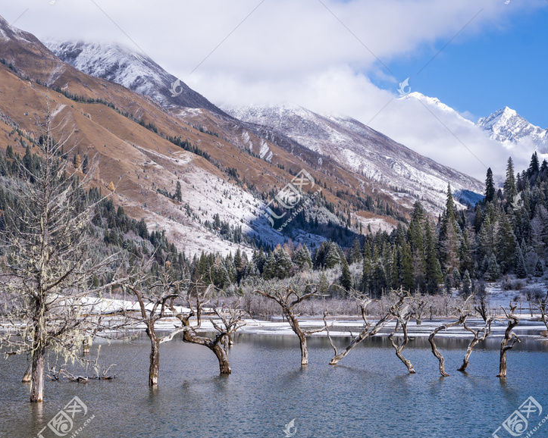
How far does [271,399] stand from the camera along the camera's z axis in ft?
123

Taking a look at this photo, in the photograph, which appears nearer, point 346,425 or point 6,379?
point 346,425

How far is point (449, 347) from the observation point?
7057 cm

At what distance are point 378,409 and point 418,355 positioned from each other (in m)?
28.2

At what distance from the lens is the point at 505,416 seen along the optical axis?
108ft

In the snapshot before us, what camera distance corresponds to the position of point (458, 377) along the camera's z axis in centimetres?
4631

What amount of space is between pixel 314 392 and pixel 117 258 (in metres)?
17.6

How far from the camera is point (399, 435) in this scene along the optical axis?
28.9m

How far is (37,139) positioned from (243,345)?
1883 inches

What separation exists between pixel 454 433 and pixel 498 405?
25.6 ft

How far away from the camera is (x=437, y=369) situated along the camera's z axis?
166ft

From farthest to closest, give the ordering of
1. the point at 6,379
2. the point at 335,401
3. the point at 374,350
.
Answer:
the point at 374,350 → the point at 6,379 → the point at 335,401

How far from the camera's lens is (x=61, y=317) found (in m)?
31.5

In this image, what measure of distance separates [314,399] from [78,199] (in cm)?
1980

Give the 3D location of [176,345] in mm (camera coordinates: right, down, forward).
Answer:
(-12798, 16768, 75843)

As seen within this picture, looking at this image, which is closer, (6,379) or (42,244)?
(42,244)

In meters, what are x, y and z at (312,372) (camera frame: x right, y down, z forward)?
(3.40, 13.41, 49.87)

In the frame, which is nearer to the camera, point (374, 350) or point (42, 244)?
point (42, 244)

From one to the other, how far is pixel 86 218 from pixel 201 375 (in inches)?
821

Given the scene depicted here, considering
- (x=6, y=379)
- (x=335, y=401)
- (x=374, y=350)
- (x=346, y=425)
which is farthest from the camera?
(x=374, y=350)

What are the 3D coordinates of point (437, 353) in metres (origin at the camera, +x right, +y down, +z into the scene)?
(13.53, 11.10, 46.70)

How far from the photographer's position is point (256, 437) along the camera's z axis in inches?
1120

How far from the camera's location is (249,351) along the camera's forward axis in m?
67.7
